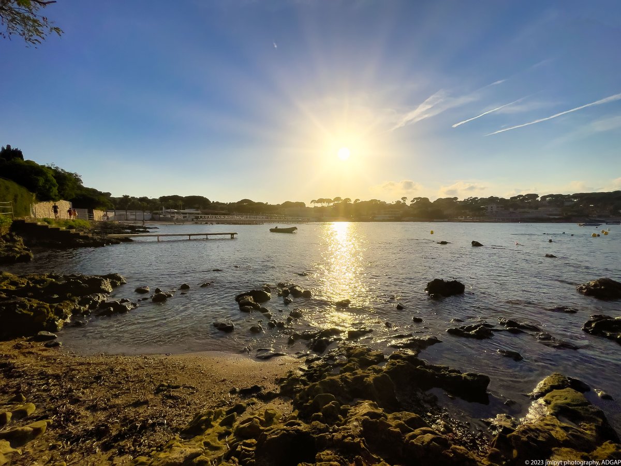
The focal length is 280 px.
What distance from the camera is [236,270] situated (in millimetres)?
26219

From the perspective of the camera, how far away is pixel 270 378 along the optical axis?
796 cm

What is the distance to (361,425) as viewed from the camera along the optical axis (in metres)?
4.88

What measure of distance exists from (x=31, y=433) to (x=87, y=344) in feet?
19.9

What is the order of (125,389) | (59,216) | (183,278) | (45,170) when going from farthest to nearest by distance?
(59,216)
(45,170)
(183,278)
(125,389)

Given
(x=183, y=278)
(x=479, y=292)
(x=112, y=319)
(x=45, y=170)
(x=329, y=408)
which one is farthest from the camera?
(x=45, y=170)

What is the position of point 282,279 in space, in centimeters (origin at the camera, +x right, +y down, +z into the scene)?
(-225, 381, 2266)

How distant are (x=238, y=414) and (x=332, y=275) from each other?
62.1 ft

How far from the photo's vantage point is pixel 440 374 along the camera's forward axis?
775 cm

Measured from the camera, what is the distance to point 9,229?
32.4 meters

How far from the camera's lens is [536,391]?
24.7 ft

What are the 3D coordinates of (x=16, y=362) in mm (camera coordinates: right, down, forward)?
(-8560, 3763, 8109)

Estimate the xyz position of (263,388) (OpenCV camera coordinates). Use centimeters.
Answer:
(-125, 410, 737)

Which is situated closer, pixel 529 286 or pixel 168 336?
pixel 168 336

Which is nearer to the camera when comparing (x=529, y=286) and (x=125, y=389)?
(x=125, y=389)

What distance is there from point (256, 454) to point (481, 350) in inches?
363

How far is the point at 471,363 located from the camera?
9.19 meters

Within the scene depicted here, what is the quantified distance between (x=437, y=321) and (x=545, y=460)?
9.22 metres

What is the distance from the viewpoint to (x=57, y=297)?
13922 mm

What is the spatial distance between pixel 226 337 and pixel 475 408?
28.6 feet

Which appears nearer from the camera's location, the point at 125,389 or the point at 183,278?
the point at 125,389

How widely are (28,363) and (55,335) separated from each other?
282 centimetres

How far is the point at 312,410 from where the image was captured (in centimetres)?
588
